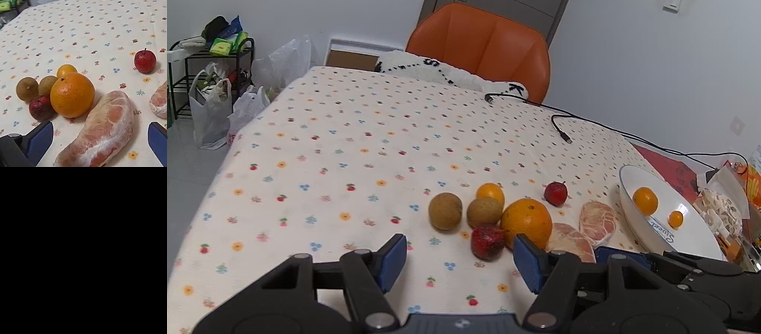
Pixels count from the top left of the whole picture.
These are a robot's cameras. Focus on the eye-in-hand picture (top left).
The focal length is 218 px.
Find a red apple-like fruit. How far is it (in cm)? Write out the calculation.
Location: (145, 61)
Opposite edges: (140, 72), (149, 50)
Span in the image = sqrt((149 - 140)**2 + (72 - 50)**2) = 24 px
Physical span ~ 2.6 cm
Distance from the camera = focal length * physical span / span in the image = 218 * 2.6 / 24 = 23.6 cm
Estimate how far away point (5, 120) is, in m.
0.224
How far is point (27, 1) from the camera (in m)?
1.787
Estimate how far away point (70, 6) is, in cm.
46.1
